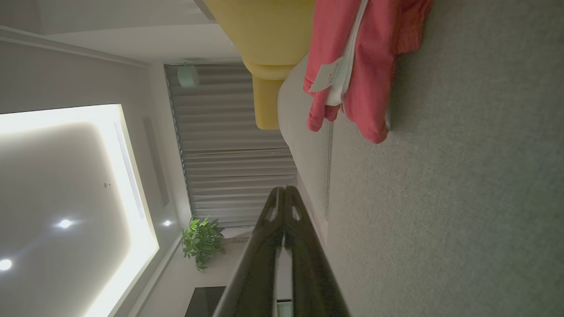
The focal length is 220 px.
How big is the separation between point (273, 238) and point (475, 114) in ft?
0.42

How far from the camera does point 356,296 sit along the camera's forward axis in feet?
0.90

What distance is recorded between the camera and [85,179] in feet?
7.53

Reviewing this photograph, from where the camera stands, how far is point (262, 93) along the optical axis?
8.716ft

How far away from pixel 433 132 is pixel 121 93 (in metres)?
3.49

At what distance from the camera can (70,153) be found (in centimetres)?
210.5

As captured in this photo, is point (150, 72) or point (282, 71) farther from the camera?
point (150, 72)

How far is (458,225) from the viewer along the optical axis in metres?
0.13

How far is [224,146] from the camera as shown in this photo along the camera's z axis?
3727 millimetres

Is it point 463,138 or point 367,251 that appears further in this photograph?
point 367,251

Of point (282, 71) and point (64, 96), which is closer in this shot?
point (282, 71)

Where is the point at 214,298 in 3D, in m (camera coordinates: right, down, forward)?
(-0.850, 1.537, 2.687)

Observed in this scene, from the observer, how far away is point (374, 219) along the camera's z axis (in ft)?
0.74

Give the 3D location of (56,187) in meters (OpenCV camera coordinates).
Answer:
(-2.120, 0.111, 1.952)

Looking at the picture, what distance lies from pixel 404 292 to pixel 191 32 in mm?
2133

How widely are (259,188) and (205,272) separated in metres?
1.64

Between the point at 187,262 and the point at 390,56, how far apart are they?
3.98 m

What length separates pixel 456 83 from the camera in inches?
4.93

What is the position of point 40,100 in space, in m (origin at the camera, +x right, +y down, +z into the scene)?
(-1.998, -0.627, 1.683)

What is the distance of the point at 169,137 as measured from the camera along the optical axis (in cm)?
357.5

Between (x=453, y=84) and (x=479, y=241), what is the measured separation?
0.305ft

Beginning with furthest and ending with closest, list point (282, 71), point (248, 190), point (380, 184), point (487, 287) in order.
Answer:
1. point (248, 190)
2. point (282, 71)
3. point (380, 184)
4. point (487, 287)

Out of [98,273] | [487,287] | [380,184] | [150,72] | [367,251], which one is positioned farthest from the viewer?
[150,72]
